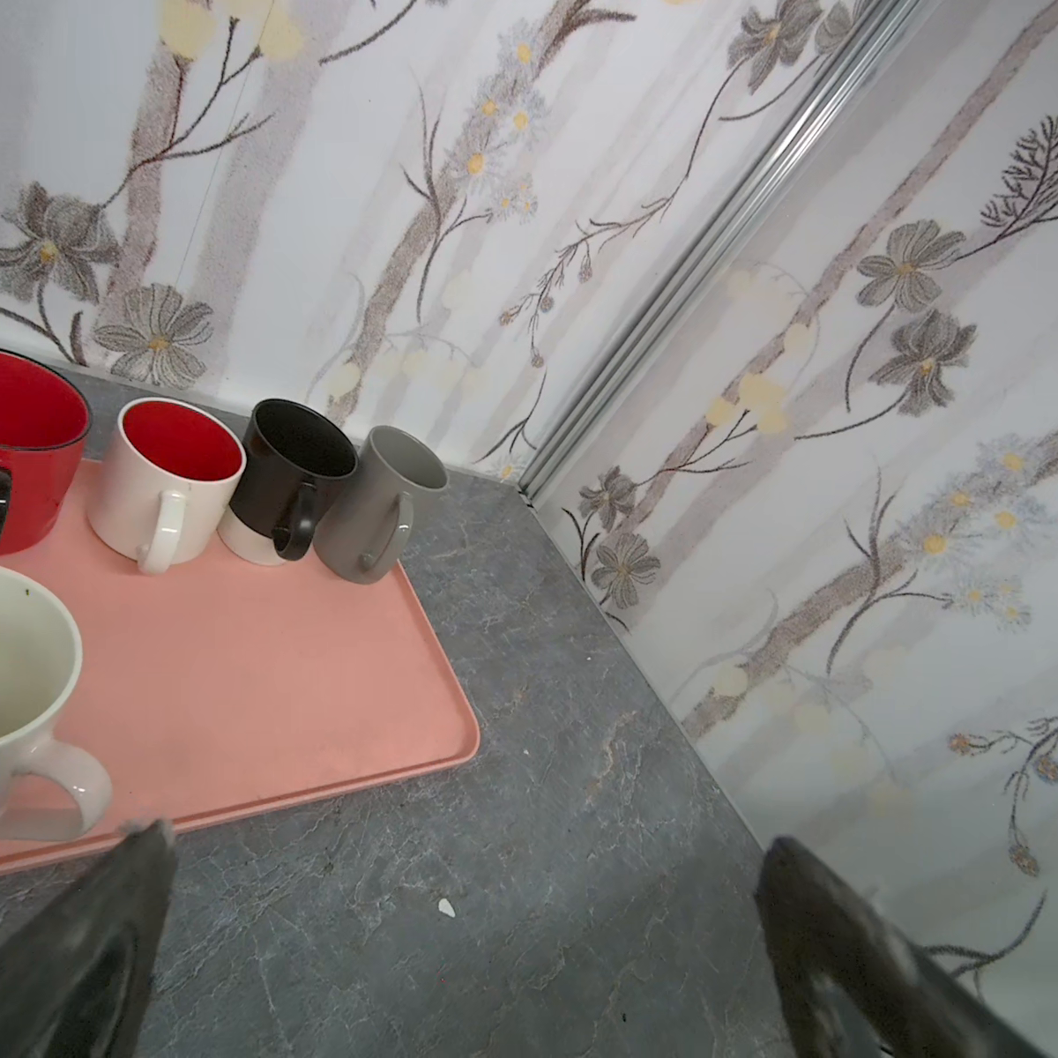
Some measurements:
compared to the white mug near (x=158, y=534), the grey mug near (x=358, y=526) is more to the right in this shot.
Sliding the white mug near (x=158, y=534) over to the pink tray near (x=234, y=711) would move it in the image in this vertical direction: down.
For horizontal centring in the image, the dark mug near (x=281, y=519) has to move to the right.
